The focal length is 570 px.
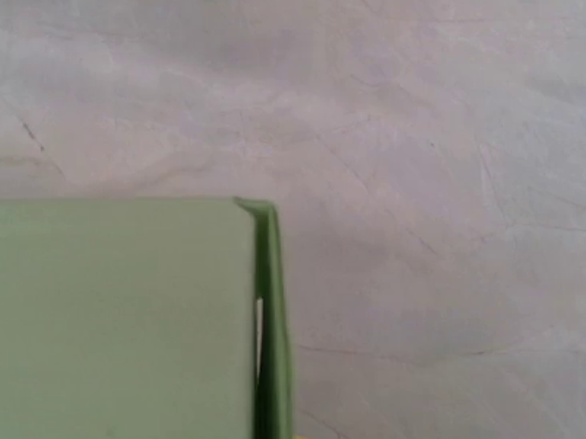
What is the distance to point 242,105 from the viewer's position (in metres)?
0.208

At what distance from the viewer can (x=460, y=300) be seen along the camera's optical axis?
0.162 meters

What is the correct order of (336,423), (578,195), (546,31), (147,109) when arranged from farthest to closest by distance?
(546,31)
(147,109)
(578,195)
(336,423)

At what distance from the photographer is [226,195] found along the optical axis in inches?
7.21

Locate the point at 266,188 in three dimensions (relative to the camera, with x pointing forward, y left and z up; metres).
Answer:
(0.185, 0.009, 0.010)

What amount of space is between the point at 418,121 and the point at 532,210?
0.159 feet

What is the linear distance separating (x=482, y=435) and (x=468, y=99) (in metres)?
0.118

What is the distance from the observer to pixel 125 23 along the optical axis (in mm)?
236

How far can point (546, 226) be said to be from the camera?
0.581ft

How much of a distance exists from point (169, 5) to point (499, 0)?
13.5cm

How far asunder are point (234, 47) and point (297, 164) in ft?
0.214

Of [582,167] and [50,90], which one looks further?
[50,90]

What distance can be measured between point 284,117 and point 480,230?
0.076 metres

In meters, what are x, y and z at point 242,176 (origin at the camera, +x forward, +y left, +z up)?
(0.188, 0.017, 0.014)

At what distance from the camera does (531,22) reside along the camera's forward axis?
0.767 feet

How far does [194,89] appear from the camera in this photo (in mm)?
212

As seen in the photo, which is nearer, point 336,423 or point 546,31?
point 336,423

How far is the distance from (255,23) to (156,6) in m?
0.045

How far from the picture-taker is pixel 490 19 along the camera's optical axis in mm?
235

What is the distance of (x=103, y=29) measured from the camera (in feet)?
0.768

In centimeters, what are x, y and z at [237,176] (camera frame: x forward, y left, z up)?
(18.8, 1.8, 1.4)

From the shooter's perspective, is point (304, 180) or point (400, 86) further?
point (400, 86)

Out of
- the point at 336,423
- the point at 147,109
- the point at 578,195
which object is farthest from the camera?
the point at 147,109
